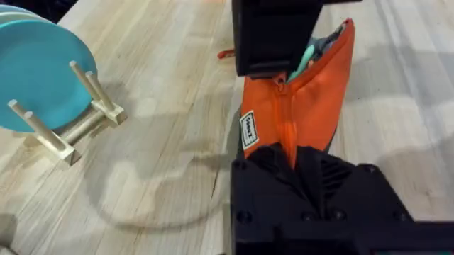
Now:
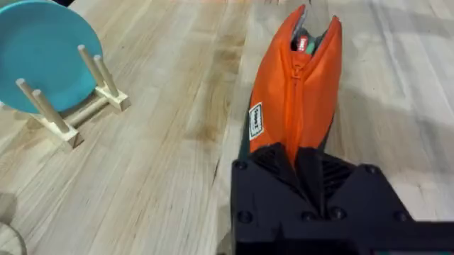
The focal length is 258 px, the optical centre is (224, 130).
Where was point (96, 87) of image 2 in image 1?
[92, 101]
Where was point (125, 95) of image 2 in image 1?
[121, 109]
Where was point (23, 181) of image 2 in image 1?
[22, 201]
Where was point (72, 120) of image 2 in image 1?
[67, 136]
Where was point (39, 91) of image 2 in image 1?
[31, 113]
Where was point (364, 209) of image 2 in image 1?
on the gripper
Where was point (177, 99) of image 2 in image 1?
[174, 109]
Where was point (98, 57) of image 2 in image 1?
[90, 73]
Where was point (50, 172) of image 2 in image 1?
[49, 191]
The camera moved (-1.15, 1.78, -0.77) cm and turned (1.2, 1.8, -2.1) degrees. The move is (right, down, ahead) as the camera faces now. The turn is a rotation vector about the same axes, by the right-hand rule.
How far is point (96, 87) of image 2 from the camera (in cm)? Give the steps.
Same point in image 1: (92, 101)
Lens distortion: small
Without the rotation = (92, 101) rotated by (-1.2, -1.8, 2.1) degrees = (83, 101)
Parallax in y = 101 - 87 = 14 px
Pixels from centre = 101 - 130 = -29 px
Depth = (focal length * move down - pixels from centre * move ahead) / parallax = (258 * 1.78 - (-29) * (-0.77)) / 14 = (459.24 - 22.33) / 14 = 436.91 / 14 = 31.2 cm
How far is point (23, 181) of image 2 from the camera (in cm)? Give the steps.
Same point in image 1: (22, 201)
Lens distortion: small
Without the rotation = (22, 201) rotated by (-1.2, -1.8, 2.1) degrees = (5, 201)
Parallax in y = 201 - 181 = 20 px
Pixels from centre = 201 - 130 = 71 px
Depth = (focal length * move down - pixels from centre * move ahead) / parallax = (258 * 1.78 - 71 * (-0.77)) / 20 = (459.24 - (-54.67)) / 20 = 513.91 / 20 = 25.7 cm
